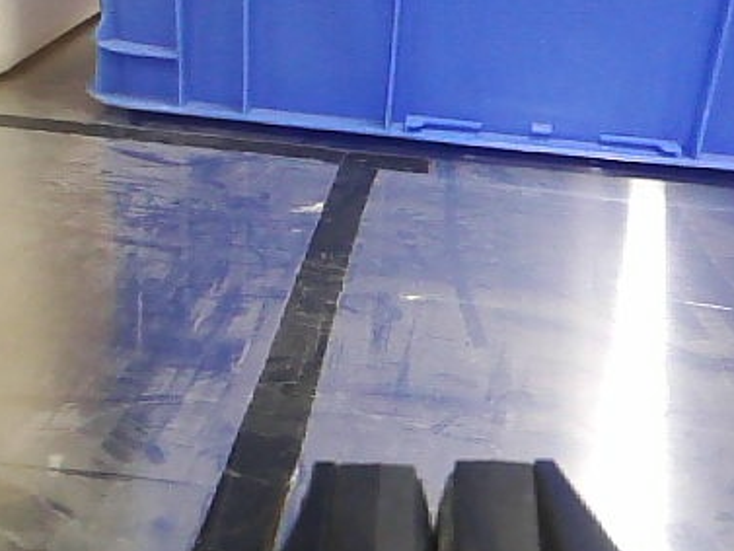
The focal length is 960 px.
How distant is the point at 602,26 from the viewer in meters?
0.400

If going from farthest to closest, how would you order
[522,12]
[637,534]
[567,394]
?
[522,12] > [567,394] > [637,534]

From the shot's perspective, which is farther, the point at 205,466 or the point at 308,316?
the point at 308,316

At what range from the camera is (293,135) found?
0.444m

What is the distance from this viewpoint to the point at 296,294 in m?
0.321

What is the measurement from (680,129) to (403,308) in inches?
7.27

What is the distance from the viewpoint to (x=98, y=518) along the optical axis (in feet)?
0.741

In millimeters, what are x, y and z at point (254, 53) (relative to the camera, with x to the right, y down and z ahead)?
(-49, -98, 427)

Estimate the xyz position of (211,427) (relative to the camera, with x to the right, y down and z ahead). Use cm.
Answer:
(-4.1, 4.0, 25.8)

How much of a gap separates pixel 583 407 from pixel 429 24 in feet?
0.671

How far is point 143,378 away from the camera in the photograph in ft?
0.905

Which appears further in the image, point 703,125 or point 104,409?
point 703,125

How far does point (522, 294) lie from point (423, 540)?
0.241 m

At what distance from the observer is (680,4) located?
392mm

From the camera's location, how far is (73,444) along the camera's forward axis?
0.249 m

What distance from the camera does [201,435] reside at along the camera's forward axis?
254 mm

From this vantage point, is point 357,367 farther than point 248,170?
No

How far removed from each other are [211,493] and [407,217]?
17.2 centimetres

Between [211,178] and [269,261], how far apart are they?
74mm

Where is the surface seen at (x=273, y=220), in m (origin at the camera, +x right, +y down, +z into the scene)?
(-0.035, -0.021, 0.370)

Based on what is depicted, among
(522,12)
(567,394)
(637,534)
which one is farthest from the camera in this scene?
(522,12)

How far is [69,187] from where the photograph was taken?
0.383m
